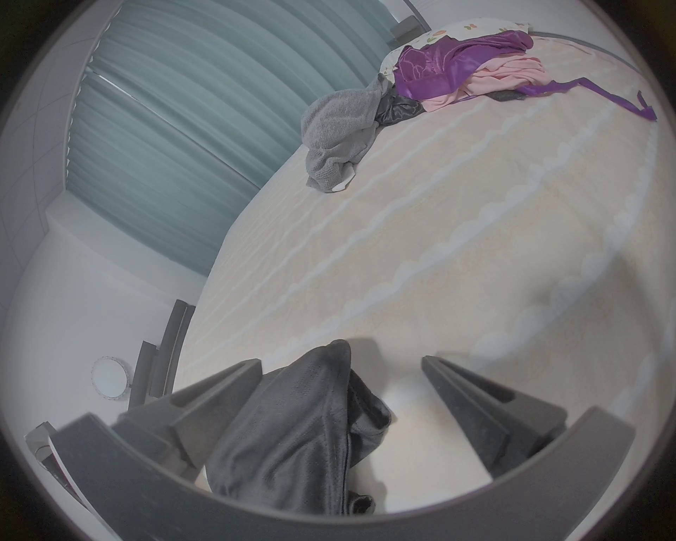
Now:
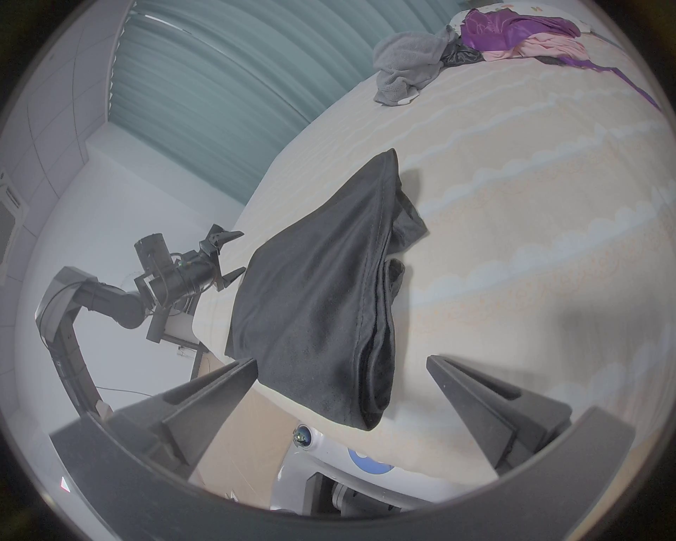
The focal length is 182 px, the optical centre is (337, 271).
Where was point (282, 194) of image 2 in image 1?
[230, 297]
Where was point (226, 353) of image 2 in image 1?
[213, 483]
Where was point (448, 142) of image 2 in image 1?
[396, 283]
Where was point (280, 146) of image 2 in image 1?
[233, 214]
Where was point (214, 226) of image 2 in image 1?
[178, 302]
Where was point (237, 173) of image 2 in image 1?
[194, 244]
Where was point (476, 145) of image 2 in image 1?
[435, 296]
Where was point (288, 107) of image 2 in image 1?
[235, 175]
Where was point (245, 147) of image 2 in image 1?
[198, 219]
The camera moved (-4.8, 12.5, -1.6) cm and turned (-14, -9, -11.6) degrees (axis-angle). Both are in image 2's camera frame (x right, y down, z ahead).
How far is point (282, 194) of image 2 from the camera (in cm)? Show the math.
In image 1: (230, 297)
Lens distortion: too large to triangulate
Depth by eye: about 49.2 cm
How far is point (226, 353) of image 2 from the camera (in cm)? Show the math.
In image 1: (213, 483)
Lens distortion: too large to triangulate
Depth by eye: about 30.0 cm
